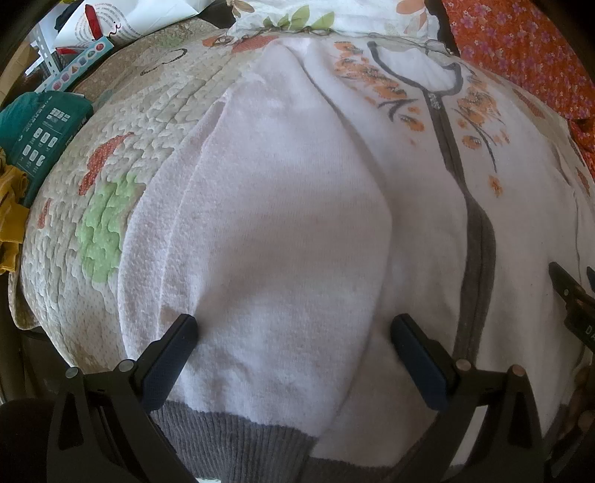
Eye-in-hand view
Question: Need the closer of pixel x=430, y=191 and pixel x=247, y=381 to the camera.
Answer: Pixel x=247, y=381

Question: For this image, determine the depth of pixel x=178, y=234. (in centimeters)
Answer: 12.3cm

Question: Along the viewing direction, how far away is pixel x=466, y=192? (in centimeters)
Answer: 12.3cm

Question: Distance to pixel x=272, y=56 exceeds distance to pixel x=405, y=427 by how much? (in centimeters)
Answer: 14.3cm

